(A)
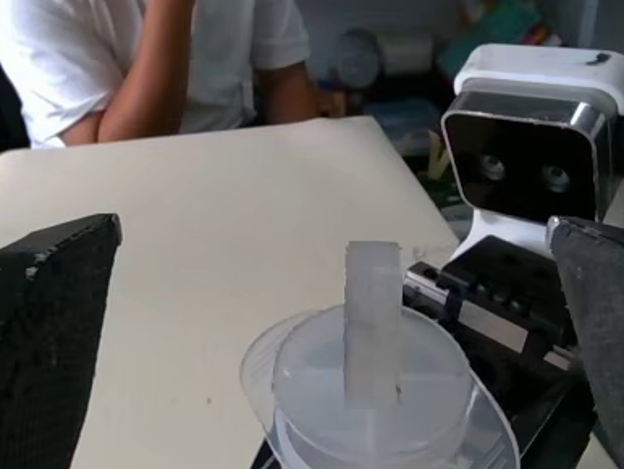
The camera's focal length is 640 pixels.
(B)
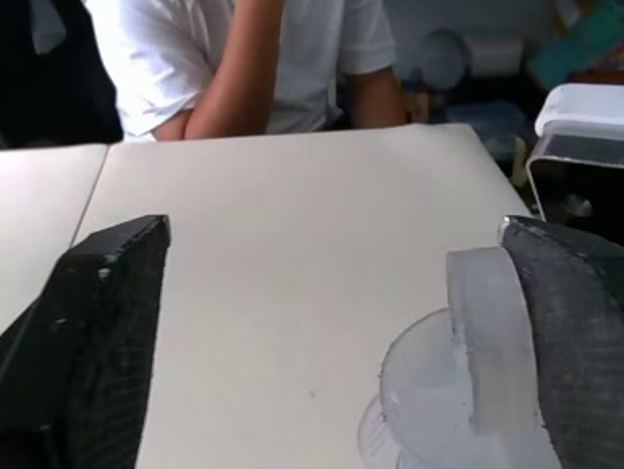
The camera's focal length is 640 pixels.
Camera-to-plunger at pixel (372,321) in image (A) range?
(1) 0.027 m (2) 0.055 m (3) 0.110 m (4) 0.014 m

3

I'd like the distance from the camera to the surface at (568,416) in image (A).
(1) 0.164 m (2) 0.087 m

1

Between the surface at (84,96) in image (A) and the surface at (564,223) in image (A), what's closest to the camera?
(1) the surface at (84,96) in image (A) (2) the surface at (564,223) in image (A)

2

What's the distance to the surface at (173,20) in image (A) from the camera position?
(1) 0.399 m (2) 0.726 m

2

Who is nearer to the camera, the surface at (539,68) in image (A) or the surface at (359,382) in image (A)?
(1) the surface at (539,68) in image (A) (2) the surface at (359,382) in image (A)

2

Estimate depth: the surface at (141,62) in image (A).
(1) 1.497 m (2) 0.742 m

2

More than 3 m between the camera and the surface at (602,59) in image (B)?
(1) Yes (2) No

2

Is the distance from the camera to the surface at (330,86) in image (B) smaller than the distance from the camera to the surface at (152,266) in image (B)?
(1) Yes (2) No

2

